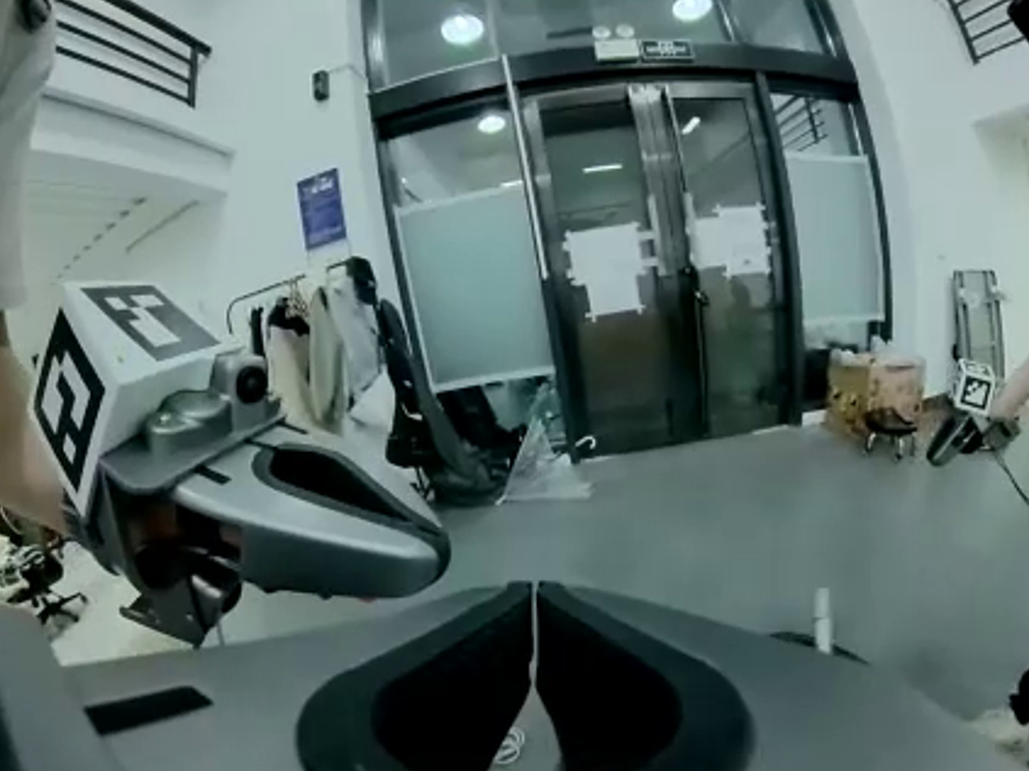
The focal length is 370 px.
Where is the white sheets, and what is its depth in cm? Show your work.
Pixel: (598, 262)
Edges: (603, 227), (616, 311)
Apparent span = √((616 − 603)² + (311 − 227)²) = 85 px
Physical span ≈ 54.8 cm
Depth = focal length × physical span ÷ apparent span = 370 × 54.8 ÷ 85 = 238.5 cm
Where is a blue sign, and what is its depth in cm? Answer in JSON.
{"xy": [318, 211], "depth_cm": 190.8}
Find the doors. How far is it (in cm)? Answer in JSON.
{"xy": [610, 328], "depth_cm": 233.4}
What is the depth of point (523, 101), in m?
1.968
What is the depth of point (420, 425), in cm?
197.1
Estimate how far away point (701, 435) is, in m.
2.487
